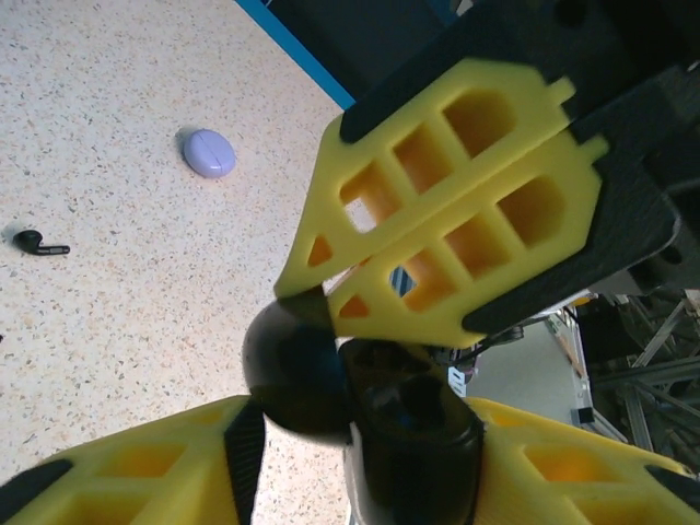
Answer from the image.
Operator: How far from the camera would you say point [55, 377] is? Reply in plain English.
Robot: It's roughly 267 mm from the lens.
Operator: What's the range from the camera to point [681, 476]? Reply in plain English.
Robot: Close to 62 mm.
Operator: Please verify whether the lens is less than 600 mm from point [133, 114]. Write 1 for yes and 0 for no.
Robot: 1
